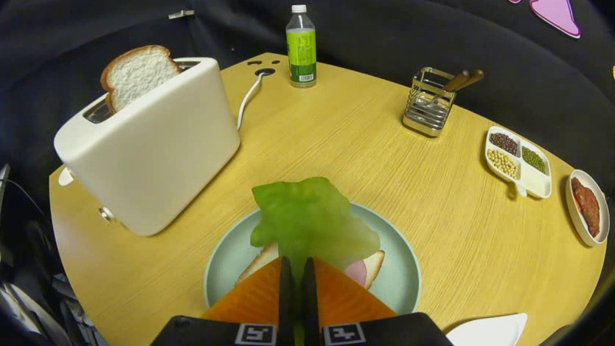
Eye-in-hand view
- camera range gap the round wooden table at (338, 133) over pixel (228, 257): 0.180 m.
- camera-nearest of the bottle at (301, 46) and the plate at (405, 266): The plate.
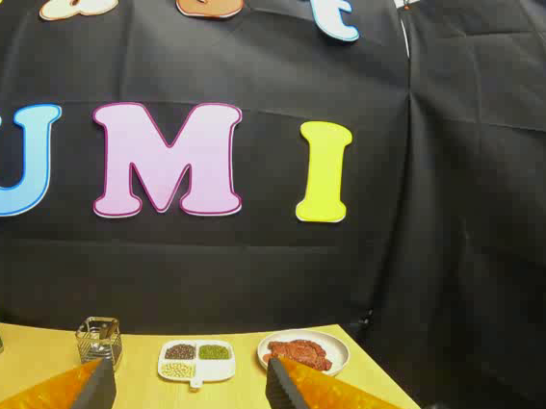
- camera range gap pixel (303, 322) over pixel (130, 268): 0.155 m.
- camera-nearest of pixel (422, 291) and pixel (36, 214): Pixel (36, 214).
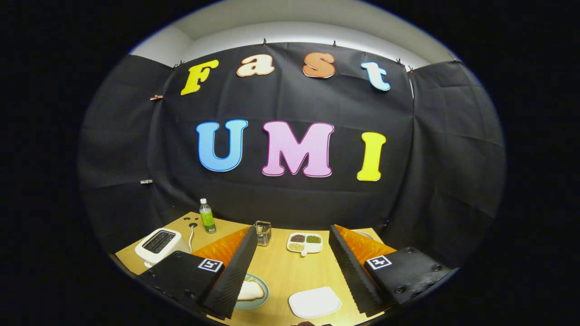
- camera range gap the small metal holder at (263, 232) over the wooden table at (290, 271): 0.170 m.
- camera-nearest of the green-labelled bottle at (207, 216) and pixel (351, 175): The green-labelled bottle at (207, 216).
